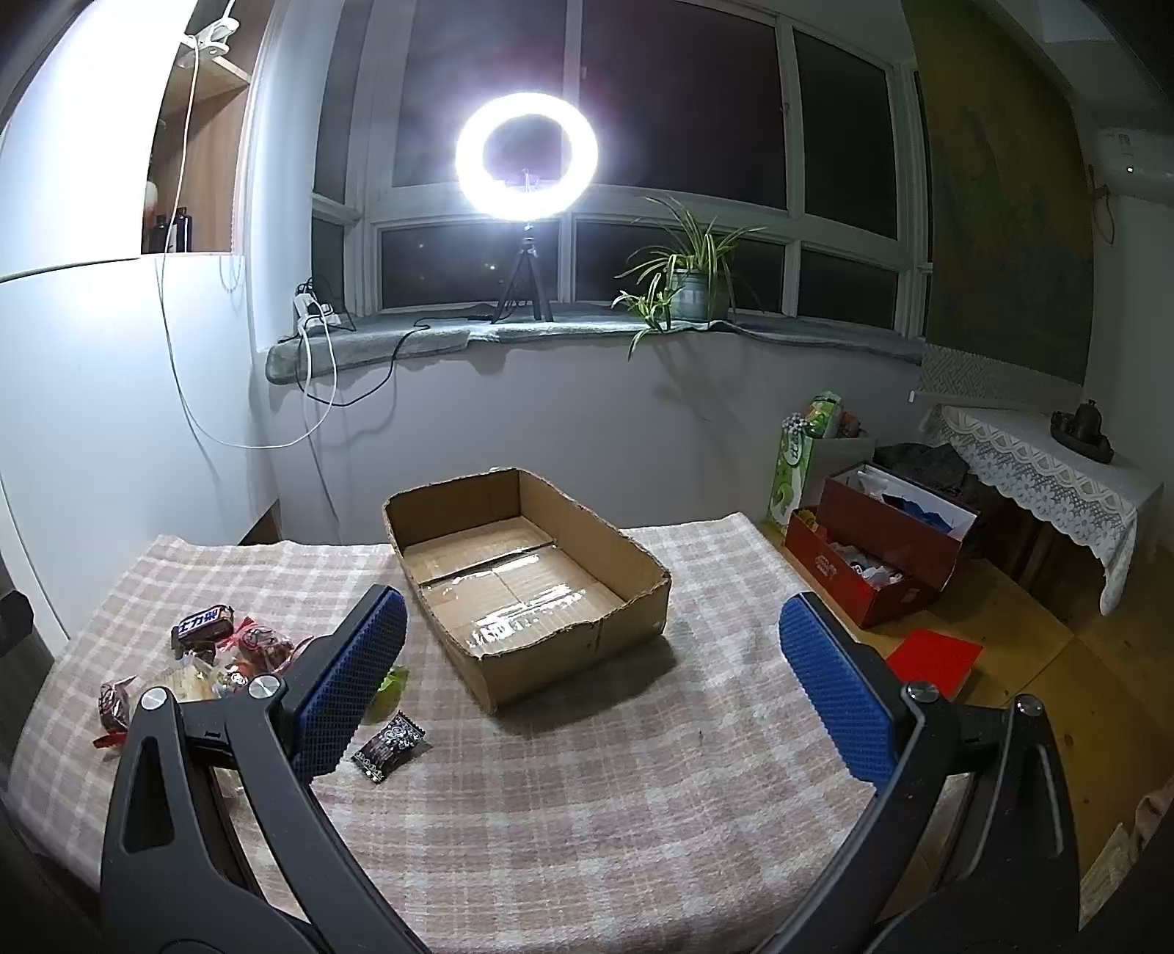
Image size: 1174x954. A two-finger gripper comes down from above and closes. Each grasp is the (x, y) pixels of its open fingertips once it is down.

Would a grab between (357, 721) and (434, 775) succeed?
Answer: Yes

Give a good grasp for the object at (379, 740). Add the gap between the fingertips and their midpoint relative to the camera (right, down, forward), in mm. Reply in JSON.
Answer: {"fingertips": [[373, 726], [417, 765]], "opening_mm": 46, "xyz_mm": [-127, 183, 232]}

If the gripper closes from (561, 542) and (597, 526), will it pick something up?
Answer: Yes

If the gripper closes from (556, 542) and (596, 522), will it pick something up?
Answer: Yes

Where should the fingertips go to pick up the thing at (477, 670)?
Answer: [[388, 591], [426, 580]]

